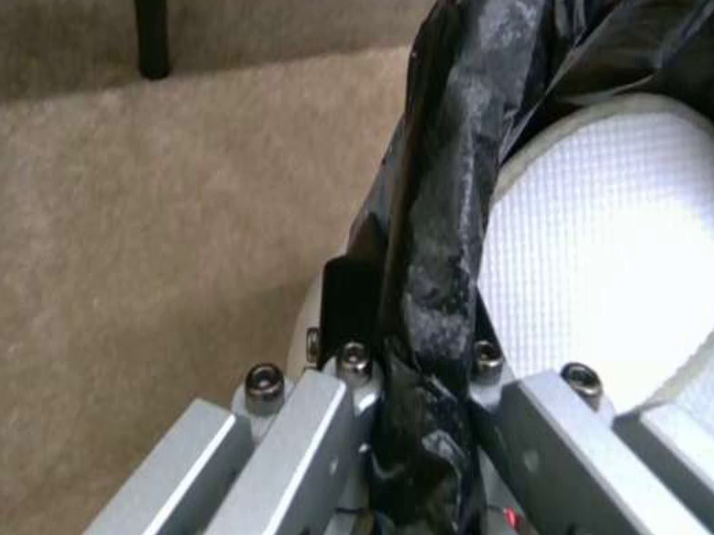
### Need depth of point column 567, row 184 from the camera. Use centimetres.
19cm

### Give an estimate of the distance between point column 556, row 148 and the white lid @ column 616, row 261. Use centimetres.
4cm

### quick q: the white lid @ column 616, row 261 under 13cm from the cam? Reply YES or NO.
NO

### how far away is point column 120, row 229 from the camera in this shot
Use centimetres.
36cm

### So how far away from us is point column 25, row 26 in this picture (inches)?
15in

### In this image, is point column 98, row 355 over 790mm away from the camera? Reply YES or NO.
NO

